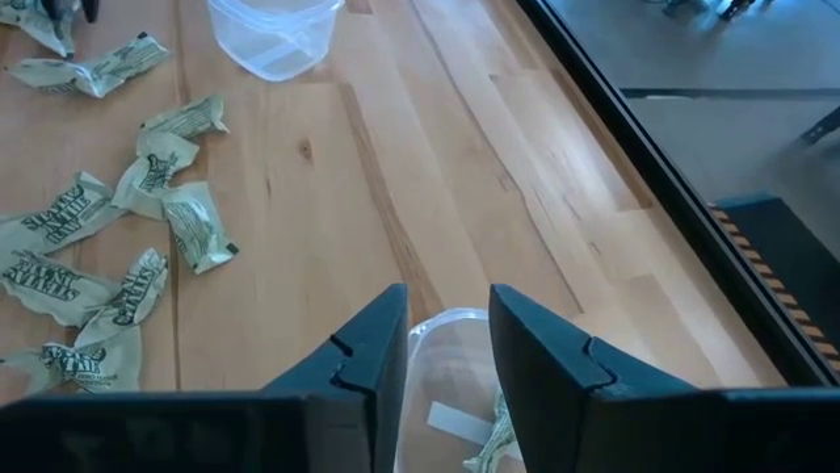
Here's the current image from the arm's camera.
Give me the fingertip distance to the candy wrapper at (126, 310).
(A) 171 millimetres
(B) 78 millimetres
A
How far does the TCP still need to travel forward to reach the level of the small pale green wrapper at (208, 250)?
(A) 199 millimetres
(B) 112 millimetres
B
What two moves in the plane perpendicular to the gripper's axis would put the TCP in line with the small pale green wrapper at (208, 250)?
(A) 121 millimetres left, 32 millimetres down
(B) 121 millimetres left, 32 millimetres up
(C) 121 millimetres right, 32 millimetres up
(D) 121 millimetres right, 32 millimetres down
A
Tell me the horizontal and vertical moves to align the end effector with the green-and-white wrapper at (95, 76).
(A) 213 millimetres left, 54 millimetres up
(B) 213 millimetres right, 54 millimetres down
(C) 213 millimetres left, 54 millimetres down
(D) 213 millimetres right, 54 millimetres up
A
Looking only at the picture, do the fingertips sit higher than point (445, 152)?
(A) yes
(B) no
B
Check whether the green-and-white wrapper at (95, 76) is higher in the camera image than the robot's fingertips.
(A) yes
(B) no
A
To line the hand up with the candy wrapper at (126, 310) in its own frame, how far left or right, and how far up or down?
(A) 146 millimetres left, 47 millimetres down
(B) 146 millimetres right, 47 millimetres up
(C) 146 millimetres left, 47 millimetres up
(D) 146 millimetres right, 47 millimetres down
A
